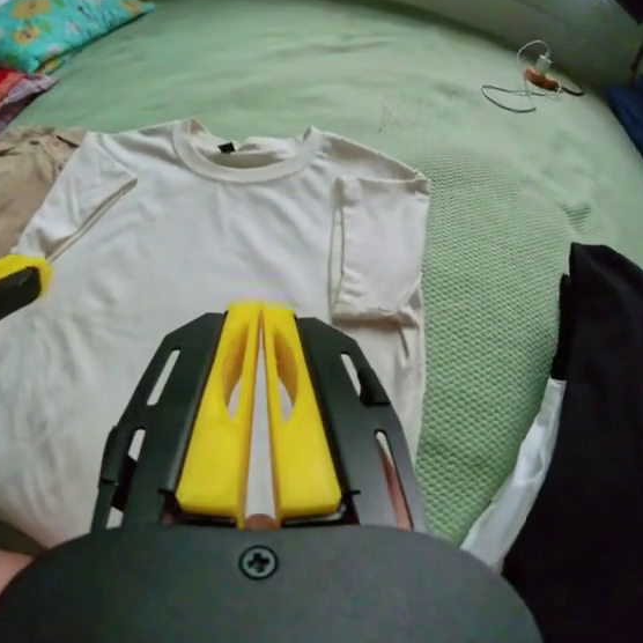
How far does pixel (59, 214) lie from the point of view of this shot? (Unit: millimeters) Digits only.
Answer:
356
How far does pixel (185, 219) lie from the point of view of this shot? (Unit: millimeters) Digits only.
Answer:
391
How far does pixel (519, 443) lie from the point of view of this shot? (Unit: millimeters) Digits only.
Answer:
327
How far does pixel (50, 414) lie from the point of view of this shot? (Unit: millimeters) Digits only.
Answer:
278
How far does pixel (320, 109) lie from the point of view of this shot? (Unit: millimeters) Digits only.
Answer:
525
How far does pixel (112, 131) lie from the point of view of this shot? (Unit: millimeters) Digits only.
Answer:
452
